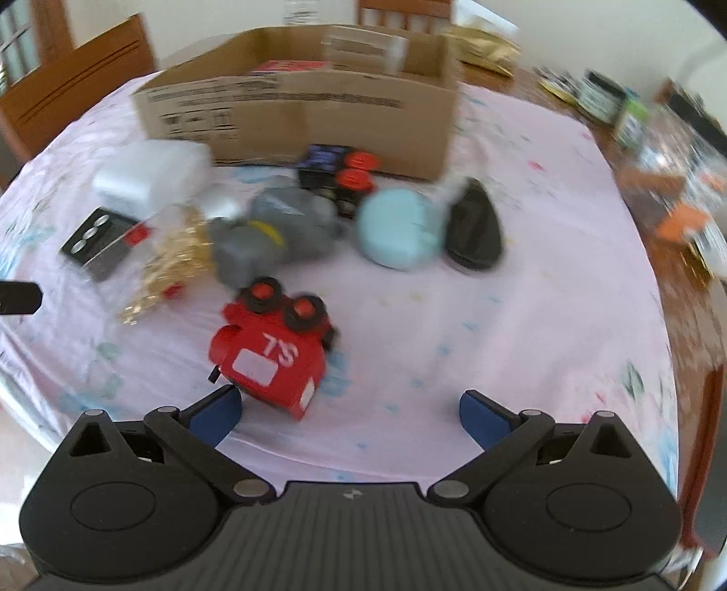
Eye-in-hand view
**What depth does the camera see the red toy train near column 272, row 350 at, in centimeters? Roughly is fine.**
13 centimeters.

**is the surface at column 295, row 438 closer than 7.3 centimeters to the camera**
No.

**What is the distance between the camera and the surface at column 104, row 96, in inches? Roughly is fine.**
17 inches.

